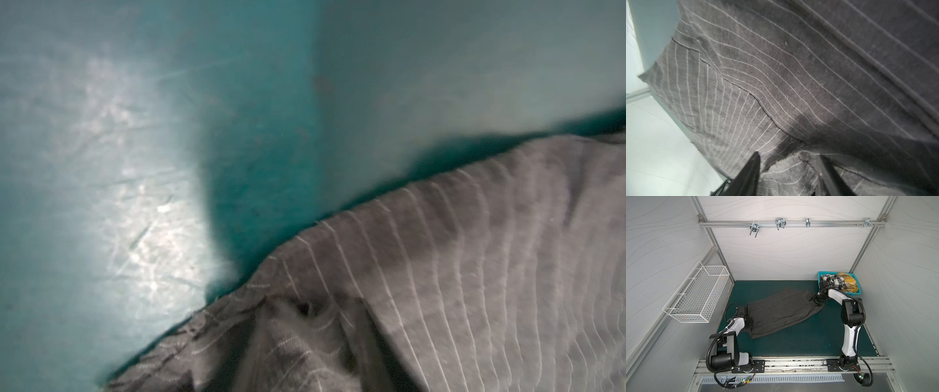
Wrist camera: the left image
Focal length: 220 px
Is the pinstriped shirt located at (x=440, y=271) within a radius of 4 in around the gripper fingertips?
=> yes
